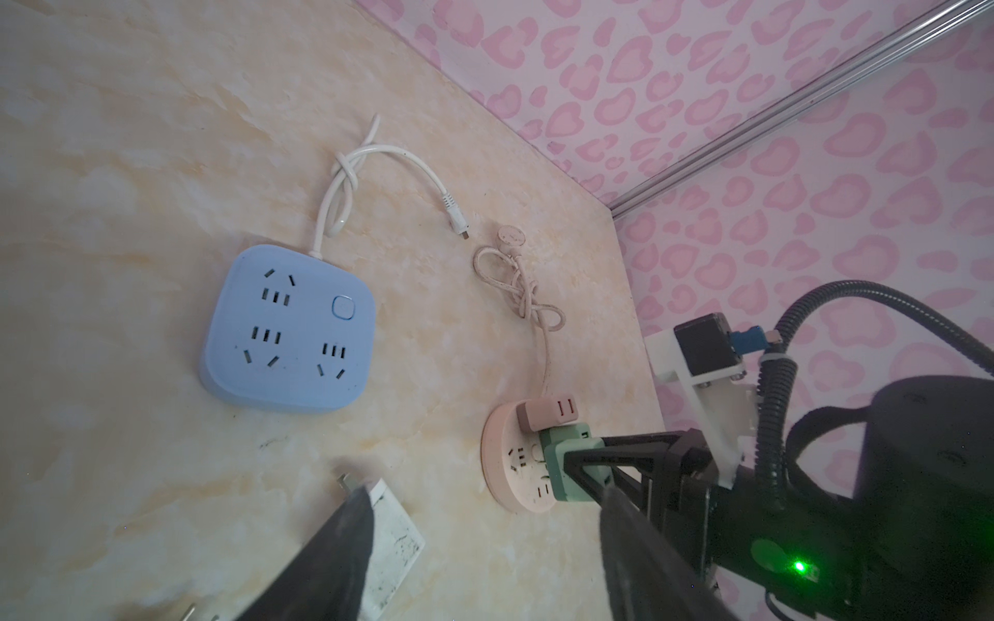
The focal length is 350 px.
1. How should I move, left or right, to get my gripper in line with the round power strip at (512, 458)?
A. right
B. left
A. right
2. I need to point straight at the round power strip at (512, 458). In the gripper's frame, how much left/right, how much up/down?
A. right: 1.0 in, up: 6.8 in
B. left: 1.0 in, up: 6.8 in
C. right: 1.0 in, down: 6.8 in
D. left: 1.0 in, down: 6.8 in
C. right: 1.0 in, down: 6.8 in
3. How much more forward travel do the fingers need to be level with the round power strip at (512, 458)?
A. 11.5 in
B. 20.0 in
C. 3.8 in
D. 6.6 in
D. 6.6 in
